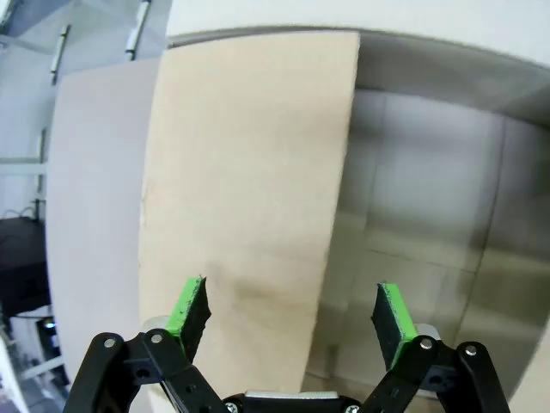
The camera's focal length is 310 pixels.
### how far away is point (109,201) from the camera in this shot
About 0.350 metres

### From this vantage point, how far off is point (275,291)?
About 0.143 metres

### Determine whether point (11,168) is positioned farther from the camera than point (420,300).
Yes

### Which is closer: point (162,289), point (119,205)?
Point (162,289)

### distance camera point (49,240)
About 0.431 metres

